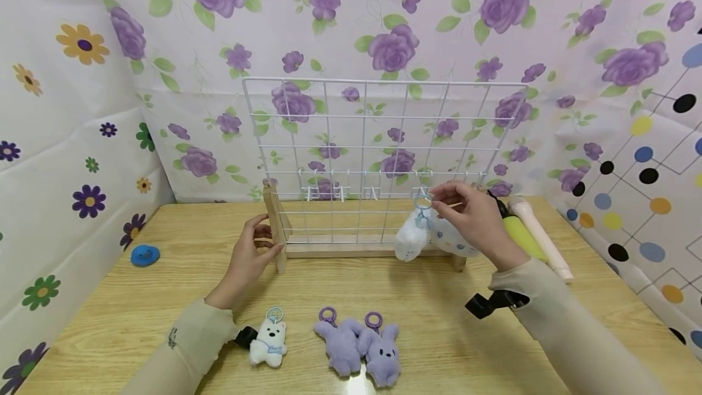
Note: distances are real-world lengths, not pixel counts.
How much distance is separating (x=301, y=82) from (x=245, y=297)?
0.45 m

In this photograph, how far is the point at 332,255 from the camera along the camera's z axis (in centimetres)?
54.6

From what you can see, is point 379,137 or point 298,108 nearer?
point 298,108

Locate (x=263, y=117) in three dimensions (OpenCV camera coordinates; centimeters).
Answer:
(-18.1, -18.0, 54.3)

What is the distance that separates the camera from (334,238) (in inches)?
21.69

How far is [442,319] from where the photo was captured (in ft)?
1.52

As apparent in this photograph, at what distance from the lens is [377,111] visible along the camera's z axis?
558 mm

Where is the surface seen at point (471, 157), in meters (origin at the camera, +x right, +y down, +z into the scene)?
(0.282, -0.109, 0.644)

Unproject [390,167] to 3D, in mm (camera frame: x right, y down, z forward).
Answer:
(90, -83, 653)

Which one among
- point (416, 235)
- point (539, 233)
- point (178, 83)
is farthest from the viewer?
point (539, 233)

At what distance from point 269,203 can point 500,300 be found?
359 millimetres

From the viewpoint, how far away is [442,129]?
0.59 meters

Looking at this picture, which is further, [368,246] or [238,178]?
[238,178]

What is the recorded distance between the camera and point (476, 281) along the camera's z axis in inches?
20.65

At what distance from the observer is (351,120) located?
56.7 centimetres

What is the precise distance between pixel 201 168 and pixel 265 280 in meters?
0.32

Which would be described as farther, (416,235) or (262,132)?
(262,132)

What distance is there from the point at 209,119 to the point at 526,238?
0.70 meters

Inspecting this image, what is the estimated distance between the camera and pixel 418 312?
47.2 centimetres

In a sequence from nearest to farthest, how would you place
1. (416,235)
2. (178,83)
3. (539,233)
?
(416,235) < (178,83) < (539,233)

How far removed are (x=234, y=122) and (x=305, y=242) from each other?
0.30m

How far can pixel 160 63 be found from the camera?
0.46 meters

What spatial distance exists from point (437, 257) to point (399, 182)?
228 mm
